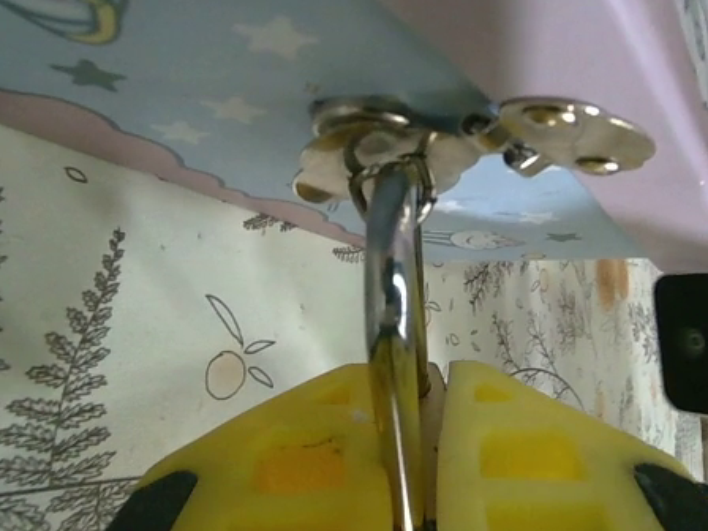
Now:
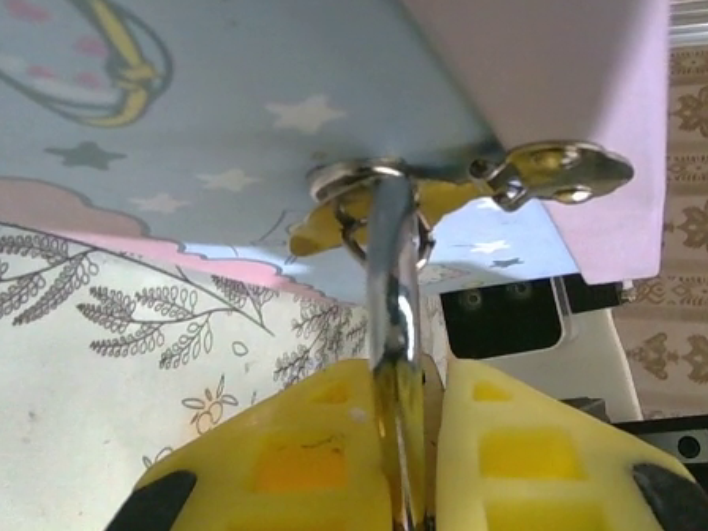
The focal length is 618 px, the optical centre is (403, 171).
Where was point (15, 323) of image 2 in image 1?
[281, 229]
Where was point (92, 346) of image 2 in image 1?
[334, 252]
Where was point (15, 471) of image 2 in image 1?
[297, 352]
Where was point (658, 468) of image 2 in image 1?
on the gripper
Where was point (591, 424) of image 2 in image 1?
on the gripper
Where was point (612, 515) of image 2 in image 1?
on the gripper
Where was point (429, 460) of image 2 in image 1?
on the gripper
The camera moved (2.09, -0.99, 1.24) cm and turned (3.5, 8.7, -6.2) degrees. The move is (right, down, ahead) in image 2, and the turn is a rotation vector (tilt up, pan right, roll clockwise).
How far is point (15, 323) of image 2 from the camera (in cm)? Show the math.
Same point in image 1: (281, 229)
Lens distortion: small
Corrected for the turn = (281, 229) rotated by (-3.5, -8.7, 6.2) degrees = (170, 251)
Parallax in x = 170 − 15 = 155 px
Pixels from centre = 170 − 403 = -233 px
Depth = (focal length × move right − pixels from centre × move ahead) ÷ parallax = (618 × 2.09 − (-233) × 1.24) ÷ 155 = (1291.62 − (-288.92)) ÷ 155 = 1580.54 ÷ 155 = 10.2 cm
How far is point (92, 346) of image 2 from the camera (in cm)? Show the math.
Same point in image 1: (334, 252)
Lens distortion: small
Corrected for the turn = (334, 252) rotated by (-3.5, -8.7, 6.2) degrees = (225, 280)
Parallax in x = 225 − 92 = 133 px
Pixels from centre = 225 − 403 = -178 px
Depth = (focal length × move right − pixels from centre × move ahead) ÷ parallax = (618 × 2.09 − (-178) × 1.24) ÷ 133 = (1291.62 − (-220.72)) ÷ 133 = 1512.34 ÷ 133 = 11.4 cm
